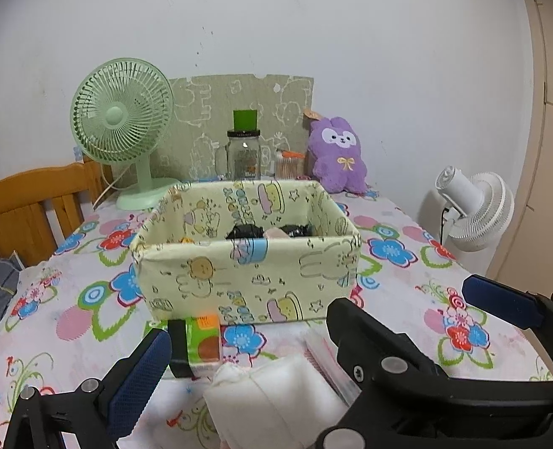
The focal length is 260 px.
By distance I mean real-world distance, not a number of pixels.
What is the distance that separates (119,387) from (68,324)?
0.843ft

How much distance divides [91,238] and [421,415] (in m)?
0.518

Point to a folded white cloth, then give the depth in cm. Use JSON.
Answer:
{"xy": [269, 404], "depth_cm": 13.8}

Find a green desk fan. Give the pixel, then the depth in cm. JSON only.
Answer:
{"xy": [122, 131], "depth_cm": 39.3}

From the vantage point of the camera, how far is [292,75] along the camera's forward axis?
0.604 metres

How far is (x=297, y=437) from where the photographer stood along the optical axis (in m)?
0.124

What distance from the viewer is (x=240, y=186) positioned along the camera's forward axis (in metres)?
0.328

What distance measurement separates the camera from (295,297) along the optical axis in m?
0.227

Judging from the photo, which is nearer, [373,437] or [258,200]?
[373,437]

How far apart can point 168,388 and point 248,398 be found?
0.083 metres

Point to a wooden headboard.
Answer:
[22,211]

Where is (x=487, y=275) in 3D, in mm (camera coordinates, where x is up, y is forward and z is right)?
(-229, 1015, 1123)

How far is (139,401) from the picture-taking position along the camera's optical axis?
0.067 m

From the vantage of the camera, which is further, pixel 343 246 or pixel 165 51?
pixel 165 51

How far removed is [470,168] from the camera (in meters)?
0.800

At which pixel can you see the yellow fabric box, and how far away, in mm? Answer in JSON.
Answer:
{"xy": [249, 282], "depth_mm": 213}

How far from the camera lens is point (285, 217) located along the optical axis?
0.348 metres

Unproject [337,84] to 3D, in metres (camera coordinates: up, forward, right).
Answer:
(0.391, 0.627, 0.164)

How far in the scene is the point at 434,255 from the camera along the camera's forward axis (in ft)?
1.210

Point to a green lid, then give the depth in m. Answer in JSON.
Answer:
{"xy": [245, 120], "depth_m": 0.518}

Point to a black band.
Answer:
(179, 349)

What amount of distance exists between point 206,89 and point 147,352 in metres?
0.656

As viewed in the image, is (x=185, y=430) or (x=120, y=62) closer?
(x=185, y=430)
